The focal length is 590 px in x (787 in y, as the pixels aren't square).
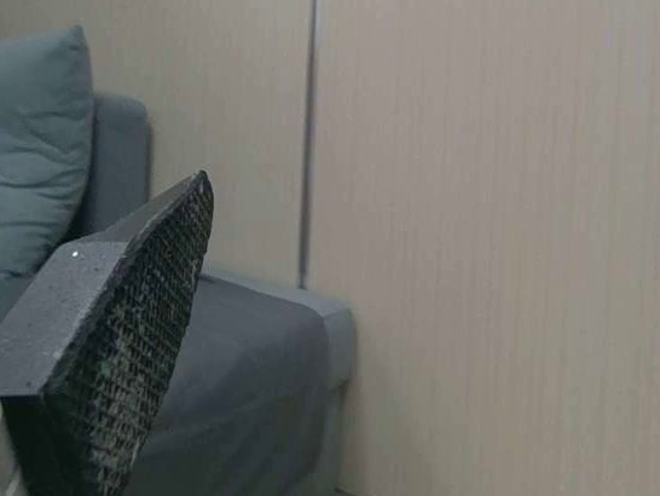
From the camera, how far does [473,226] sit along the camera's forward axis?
1.001m

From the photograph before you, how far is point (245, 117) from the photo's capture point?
1.244 metres

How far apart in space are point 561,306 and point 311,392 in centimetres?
42.4

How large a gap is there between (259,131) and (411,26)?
1.216 ft

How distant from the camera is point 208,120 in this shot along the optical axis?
129.7cm

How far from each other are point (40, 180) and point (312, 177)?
0.527 m

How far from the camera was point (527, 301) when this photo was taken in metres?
0.962

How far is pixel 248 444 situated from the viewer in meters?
0.862

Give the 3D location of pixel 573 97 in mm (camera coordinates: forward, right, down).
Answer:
(891, 390, -179)

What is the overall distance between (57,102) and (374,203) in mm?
673

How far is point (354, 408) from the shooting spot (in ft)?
3.789

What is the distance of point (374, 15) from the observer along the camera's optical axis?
1.069 m

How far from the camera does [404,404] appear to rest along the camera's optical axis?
3.606 ft

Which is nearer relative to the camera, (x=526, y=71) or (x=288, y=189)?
(x=526, y=71)

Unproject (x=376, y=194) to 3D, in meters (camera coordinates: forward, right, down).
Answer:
(1.096, 0.088, -0.075)

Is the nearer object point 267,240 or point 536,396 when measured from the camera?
point 536,396

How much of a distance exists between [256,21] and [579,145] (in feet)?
2.207

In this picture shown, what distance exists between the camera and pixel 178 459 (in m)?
0.750

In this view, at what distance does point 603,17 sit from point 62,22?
128.5 centimetres

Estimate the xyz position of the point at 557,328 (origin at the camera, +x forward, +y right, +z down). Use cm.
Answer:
(93.9, 37.4, 10.0)
